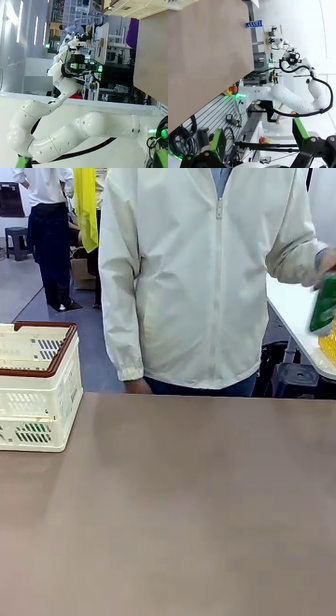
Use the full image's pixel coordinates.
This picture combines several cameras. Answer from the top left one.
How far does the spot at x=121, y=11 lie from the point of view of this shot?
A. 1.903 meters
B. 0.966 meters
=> B. 0.966 meters
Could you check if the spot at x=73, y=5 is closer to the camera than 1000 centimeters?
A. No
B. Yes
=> B. Yes
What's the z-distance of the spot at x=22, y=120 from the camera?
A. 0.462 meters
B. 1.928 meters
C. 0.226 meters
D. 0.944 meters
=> D. 0.944 meters
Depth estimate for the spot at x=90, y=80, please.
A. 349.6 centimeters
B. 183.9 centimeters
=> A. 349.6 centimeters
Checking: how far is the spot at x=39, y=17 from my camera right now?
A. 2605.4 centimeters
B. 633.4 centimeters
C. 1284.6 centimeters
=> B. 633.4 centimeters
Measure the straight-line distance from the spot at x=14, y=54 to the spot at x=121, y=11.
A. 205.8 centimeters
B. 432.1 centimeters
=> B. 432.1 centimeters
